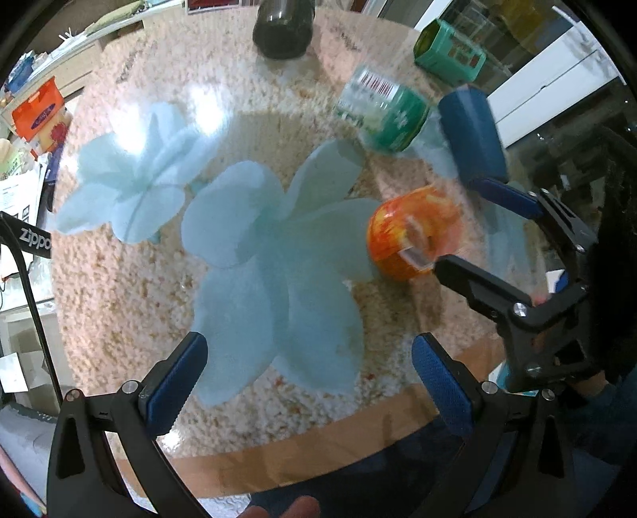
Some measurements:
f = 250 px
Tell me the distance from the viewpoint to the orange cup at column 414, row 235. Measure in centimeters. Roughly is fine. 15
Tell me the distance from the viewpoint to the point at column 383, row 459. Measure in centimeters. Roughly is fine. 17
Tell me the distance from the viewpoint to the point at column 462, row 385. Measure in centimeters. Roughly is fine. 6
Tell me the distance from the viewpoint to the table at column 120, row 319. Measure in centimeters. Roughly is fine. 14
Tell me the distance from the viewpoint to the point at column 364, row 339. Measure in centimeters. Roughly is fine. 19
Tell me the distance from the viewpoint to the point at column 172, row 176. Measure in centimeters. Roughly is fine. 17
